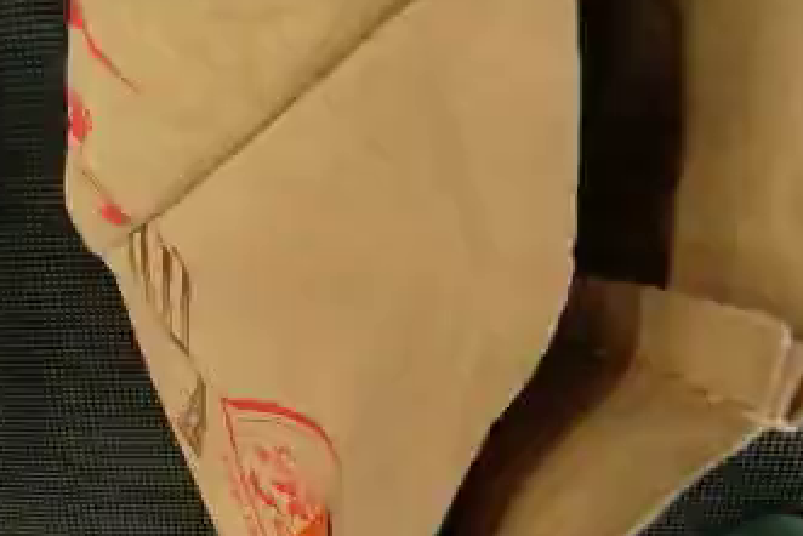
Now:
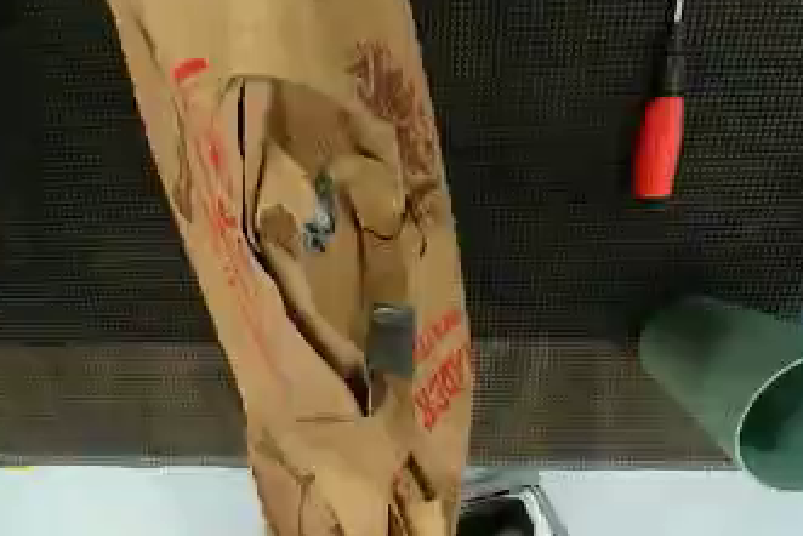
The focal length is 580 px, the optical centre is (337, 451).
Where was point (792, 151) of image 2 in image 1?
out of view
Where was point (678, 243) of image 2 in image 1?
[757, 458]
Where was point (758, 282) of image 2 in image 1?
out of view
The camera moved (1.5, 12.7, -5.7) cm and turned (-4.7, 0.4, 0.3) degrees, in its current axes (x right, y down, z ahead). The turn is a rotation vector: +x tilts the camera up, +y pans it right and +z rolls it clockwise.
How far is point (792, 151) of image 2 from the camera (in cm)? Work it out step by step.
In image 1: out of view, so can't triangulate
Estimated depth: about 39.8 cm
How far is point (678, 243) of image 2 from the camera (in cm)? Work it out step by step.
In image 1: (757, 458)
Lens distortion: small
Without the rotation = (757, 458) rotated by (4.7, -0.4, -0.3) degrees = (752, 408)
Parallax in y = 408 - 243 = 165 px
Pixels from centre = 408 - 451 = -43 px
Depth = (focal length * move down - pixels from centre * move ahead) / parallax = (580 * 12.7 - (-43) * (-5.7)) / 165 = (7366 - 245.1) / 165 = 7120.9 / 165 = 43.2 cm
